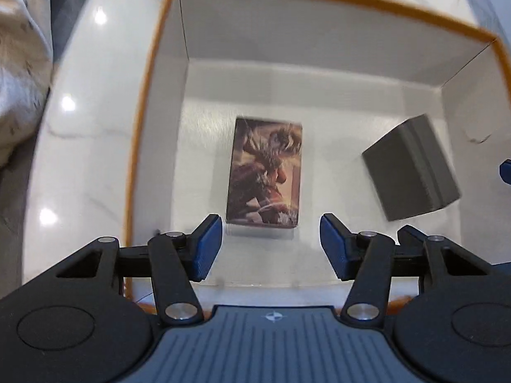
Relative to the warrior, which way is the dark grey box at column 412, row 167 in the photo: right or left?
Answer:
right
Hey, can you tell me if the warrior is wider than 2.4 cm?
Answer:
Yes
